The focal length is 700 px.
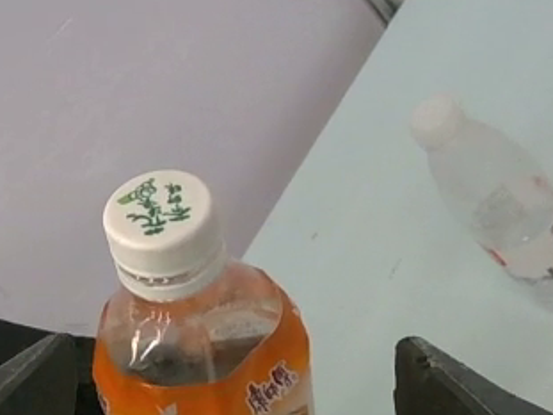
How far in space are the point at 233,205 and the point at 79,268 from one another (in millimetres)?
230

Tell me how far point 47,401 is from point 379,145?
75.2 centimetres

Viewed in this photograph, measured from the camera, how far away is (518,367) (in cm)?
54.8

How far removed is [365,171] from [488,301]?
0.271 meters

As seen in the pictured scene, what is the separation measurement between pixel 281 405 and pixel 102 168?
0.667 m

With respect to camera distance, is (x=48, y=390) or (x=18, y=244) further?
(x=18, y=244)

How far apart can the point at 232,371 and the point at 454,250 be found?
0.500m

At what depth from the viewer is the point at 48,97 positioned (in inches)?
31.12

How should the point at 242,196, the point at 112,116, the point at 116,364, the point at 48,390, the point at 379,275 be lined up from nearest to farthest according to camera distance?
the point at 48,390, the point at 116,364, the point at 379,275, the point at 112,116, the point at 242,196

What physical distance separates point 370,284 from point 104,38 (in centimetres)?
41.8

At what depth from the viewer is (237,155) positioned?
3.111 ft

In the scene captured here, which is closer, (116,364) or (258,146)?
(116,364)

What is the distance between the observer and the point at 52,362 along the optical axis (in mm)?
126

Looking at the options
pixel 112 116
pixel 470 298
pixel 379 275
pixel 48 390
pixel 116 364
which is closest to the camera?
pixel 48 390

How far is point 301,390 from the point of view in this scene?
22.1cm

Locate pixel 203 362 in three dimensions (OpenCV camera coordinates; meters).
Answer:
(-0.021, 0.045, 0.198)

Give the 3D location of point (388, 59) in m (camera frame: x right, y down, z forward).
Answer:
(0.146, -0.192, 0.944)

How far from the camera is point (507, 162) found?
462mm

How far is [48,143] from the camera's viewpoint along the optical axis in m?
0.797

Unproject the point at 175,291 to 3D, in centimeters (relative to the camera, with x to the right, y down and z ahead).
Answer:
(-2.8, 2.3, 19.0)

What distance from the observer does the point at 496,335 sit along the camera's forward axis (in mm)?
578

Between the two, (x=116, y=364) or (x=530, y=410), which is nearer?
(x=530, y=410)

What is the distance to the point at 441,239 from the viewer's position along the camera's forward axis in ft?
2.255
